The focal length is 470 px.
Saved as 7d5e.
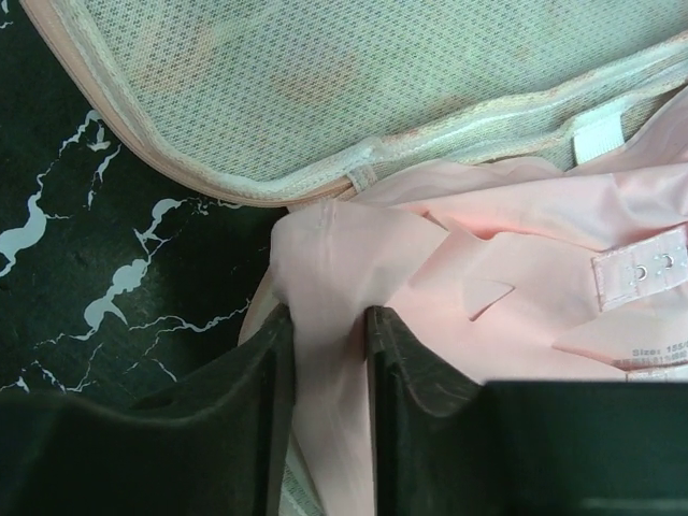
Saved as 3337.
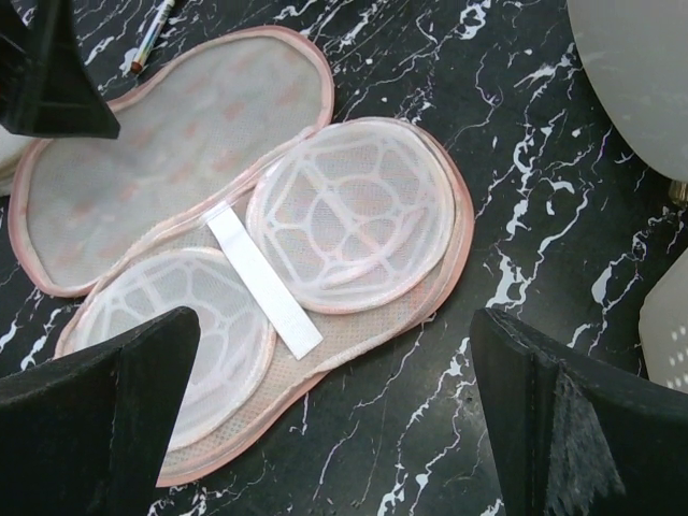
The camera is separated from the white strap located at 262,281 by 32.6cm.
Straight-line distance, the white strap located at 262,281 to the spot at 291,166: 9.4cm.
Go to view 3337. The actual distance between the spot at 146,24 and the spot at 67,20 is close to 24.3cm.
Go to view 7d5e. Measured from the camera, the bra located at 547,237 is 16.6cm away.
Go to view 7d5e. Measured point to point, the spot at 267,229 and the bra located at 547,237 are 10.1cm apart.
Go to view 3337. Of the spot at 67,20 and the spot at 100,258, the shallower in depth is the spot at 67,20.
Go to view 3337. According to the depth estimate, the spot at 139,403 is 10.8cm from the camera.
